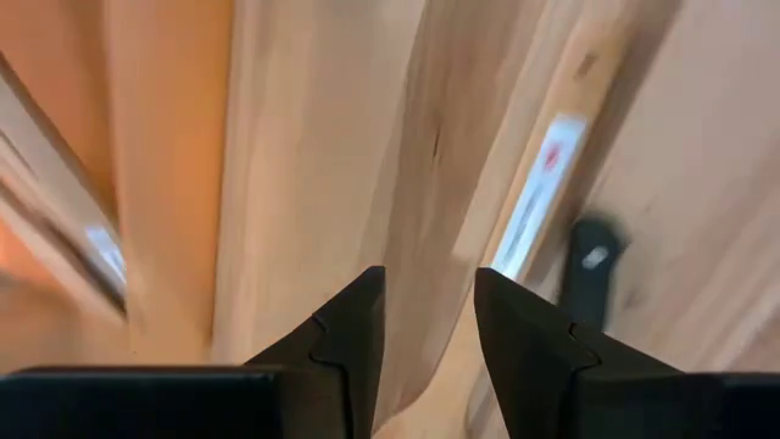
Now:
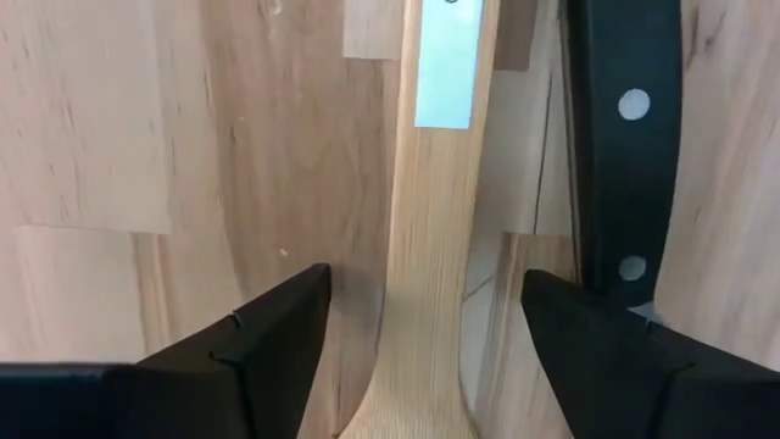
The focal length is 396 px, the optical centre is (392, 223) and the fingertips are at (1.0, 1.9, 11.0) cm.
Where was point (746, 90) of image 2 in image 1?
[654, 326]
